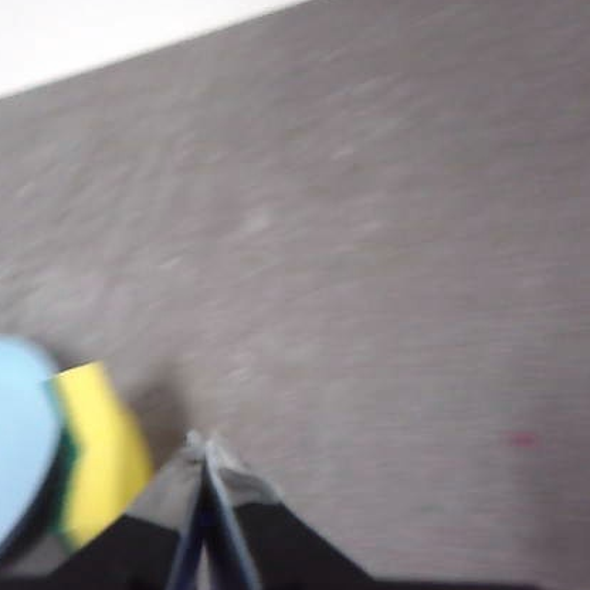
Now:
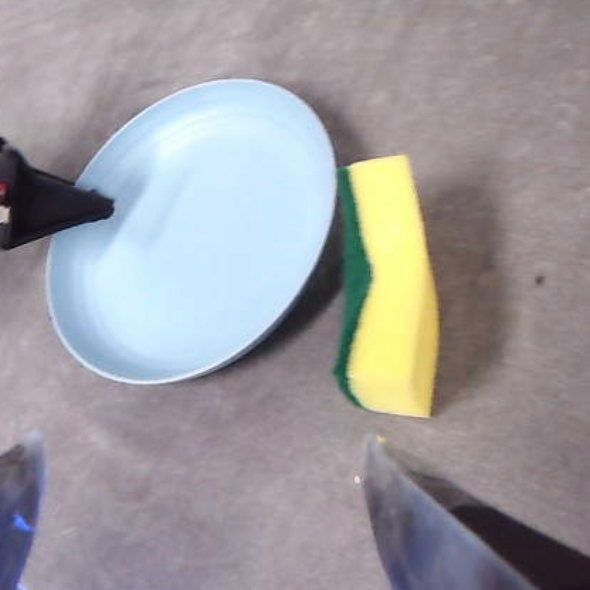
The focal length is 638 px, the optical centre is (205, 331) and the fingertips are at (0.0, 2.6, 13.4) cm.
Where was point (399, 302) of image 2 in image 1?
[103, 465]
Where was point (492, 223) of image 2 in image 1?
[177, 408]
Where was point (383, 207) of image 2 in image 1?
[82, 400]
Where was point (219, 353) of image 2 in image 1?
out of view
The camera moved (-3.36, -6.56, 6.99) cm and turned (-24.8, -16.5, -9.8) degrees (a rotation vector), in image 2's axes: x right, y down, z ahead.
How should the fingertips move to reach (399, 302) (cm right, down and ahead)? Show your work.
Same point in image 1: (103, 465)
Lens distortion: small
Without the rotation = (103, 465) rotated by (24.8, 16.5, 9.8) degrees = (293, 180)
Shift in y = 180 - 302 = -122 px
Pixels from centre = 180 - 331 = -151 px
Depth = (focal length * move down - pixels from centre * move ahead) / shift = (638 * (-6.56) - (-151) * 6.99) / (-122) = (-4185.28 - (-1055.49)) / (-122) = -3129.79 / (-122) = 25.7 cm
Right of the camera = (x - centre x) * depth / focal length = (399 - 205) * 25.7 / 638 = 7.8 cm
Down from the camera = (y - centre y) * depth / focal length = (302 - 331) * 25.7 / 638 = -1.2 cm
From the fingertips = (right, down, depth) - fingertips = (7.8, -1.2, 25.7) - (0.0, 2.6, 13.4) = (7.8, -3.8, 12.3) cm
Is that point where the fingertips would close? no
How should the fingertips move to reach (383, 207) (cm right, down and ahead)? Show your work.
Same point in image 1: (82, 400)
Lens distortion: small
Without the rotation = (82, 400) rotated by (24.8, 16.5, 9.8) degrees = (282, 109)
Shift in x = 282 - 383 = -101 px
Pixels from centre = 282 - 205 = 77 px
Depth = (focal length * move right - pixels from centre * move ahead) / shift = (638 * (-3.36) - 77 * 6.99) / (-101) = (-2143.68 - 538.23) / (-101) = -2681.91 / (-101) = 26.6 cm
Right of the camera = (x - centre x) * depth / focal length = (383 - 205) * 26.6 / 638 = 7.4 cm
Down from the camera = (y - centre y) * depth / focal length = (207 - 331) * 26.6 / 638 = -5.2 cm
From the fingertips = (right, down, depth) - fingertips = (7.4, -5.2, 26.6) - (0.0, 2.6, 13.4) = (7.4, -7.8, 13.2) cm
Is that point where the fingertips would close? no
